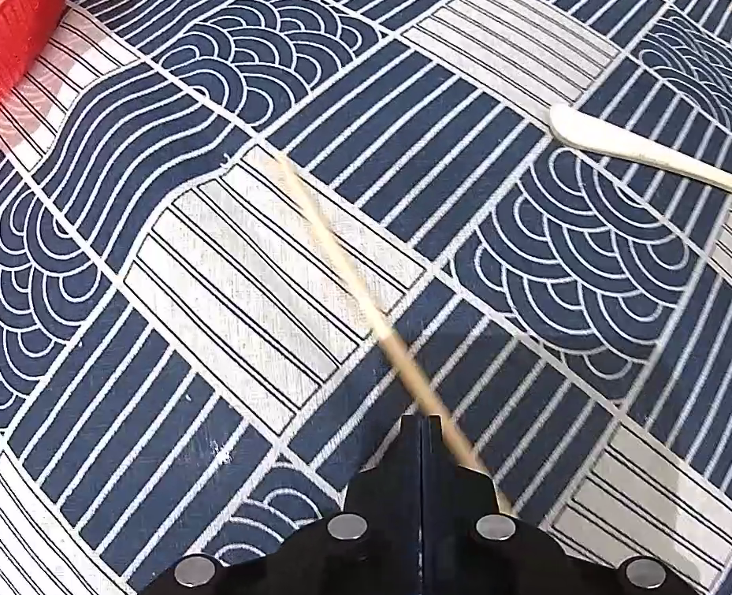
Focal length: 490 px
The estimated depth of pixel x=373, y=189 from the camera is 157 mm.
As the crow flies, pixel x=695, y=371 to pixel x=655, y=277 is 37 mm.
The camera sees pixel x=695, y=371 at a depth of 138 mm.
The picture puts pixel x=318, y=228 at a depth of 152 mm.
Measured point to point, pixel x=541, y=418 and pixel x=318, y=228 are 91 mm apart.
